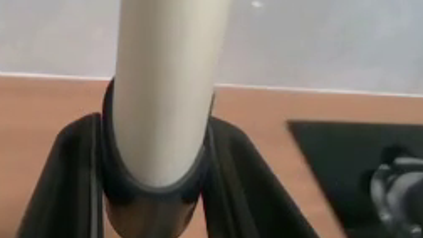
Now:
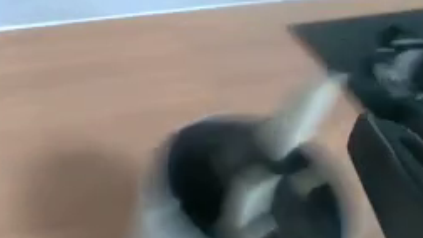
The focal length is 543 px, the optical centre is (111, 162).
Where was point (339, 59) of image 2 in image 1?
[336, 169]
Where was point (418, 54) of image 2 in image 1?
[421, 179]
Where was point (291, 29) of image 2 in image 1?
[290, 125]
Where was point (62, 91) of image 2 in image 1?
[20, 157]
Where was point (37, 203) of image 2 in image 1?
out of view
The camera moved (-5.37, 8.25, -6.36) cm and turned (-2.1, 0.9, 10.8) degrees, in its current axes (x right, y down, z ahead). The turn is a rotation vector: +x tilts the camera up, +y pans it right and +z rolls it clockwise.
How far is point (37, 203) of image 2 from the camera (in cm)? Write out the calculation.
Same point in image 1: out of view, so can't triangulate
Estimated depth ≈ 56.3 cm
